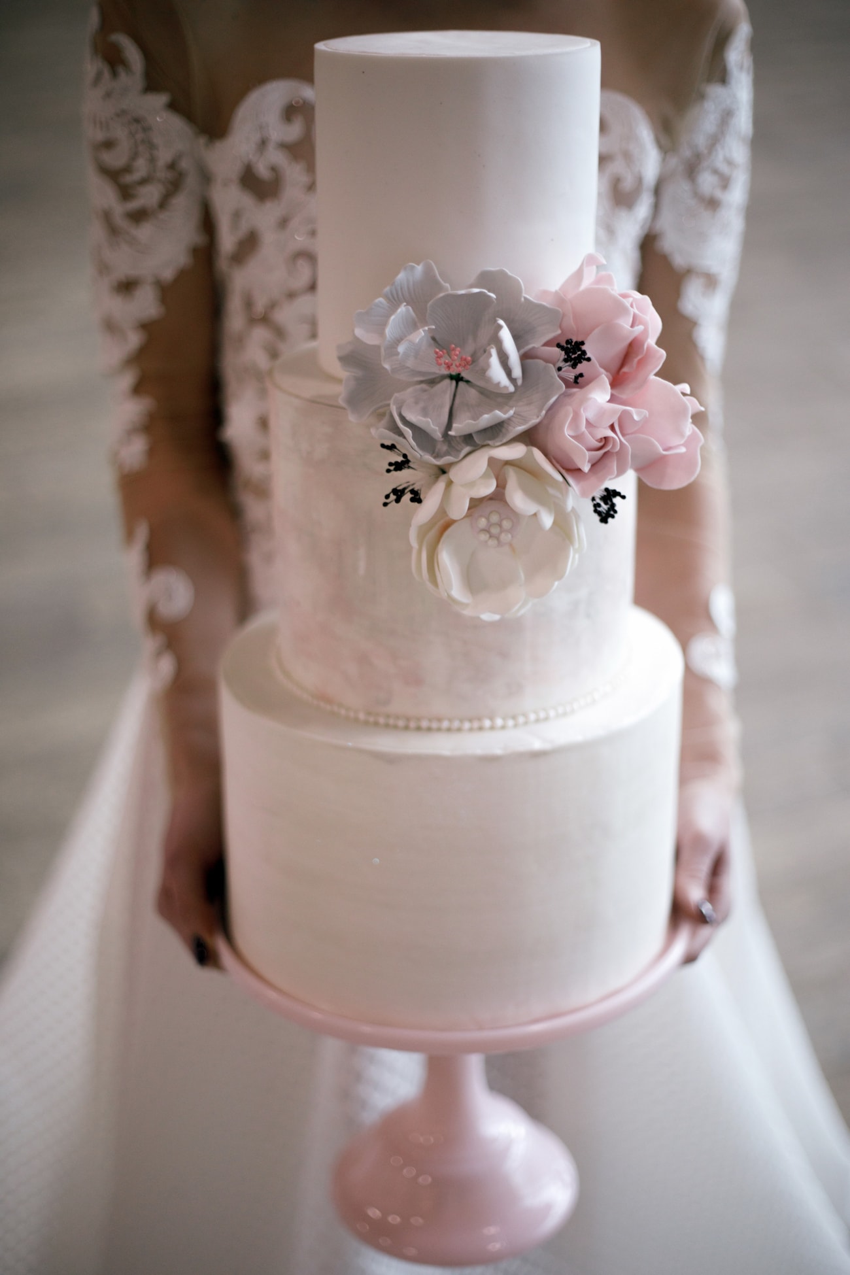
**Question:** What's the real length of the three-tier wedding cake, longest dimension?
**Answer:** 427mm

**Question:** Measure the straight-line distance from the three-tier wedding cake @ x=512, y=598 to the bottom cake tier @ x=451, y=845.
**Answer:** 120mm

**Question:** So how long's the bottom cake tier @ x=451, y=845?
**Answer:** 195mm

**Question:** Can you estimate how wide the pink cake stand actually is?
**Answer:** 221mm

**Question:** What's the distance from my viewpoint to the three-tier wedding cake?
**Answer:** 762mm

**Question:** Who is nearer to the camera, the bottom cake tier @ x=451, y=845 or the pink cake stand?
**Answer:** the bottom cake tier

